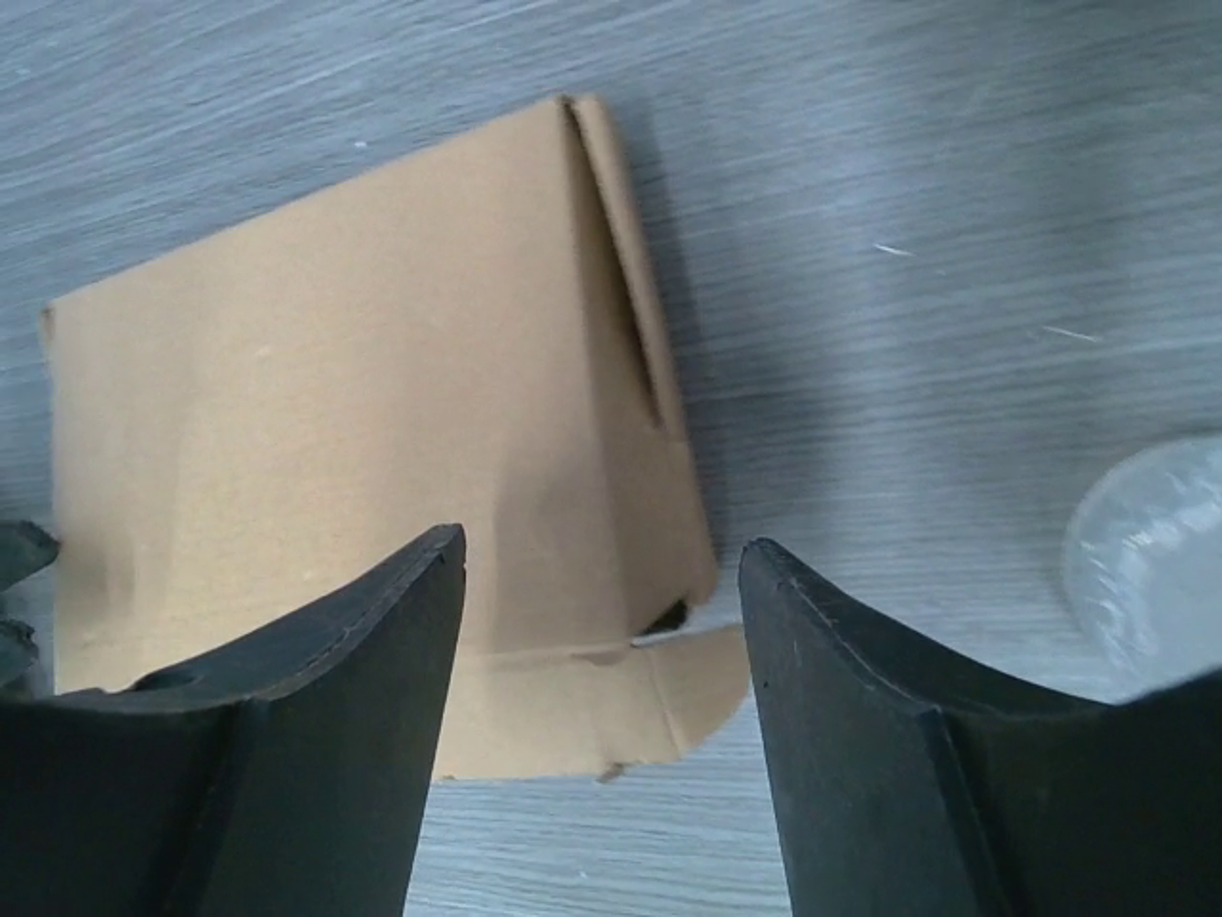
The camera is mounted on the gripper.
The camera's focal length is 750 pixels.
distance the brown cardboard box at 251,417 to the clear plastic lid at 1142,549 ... 8.9 inches
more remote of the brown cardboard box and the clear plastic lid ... The brown cardboard box
